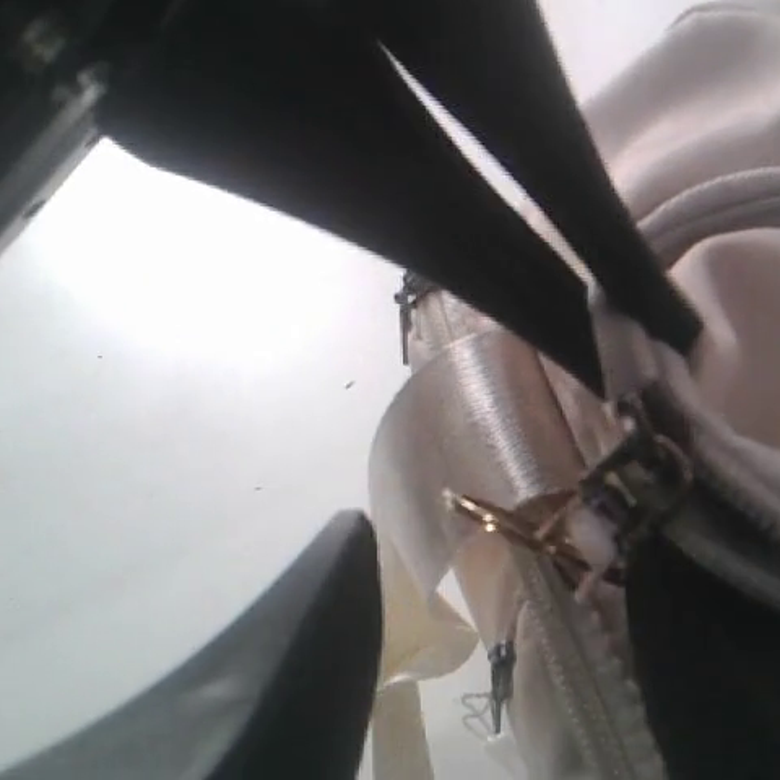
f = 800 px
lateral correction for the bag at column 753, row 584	right
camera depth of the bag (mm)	86
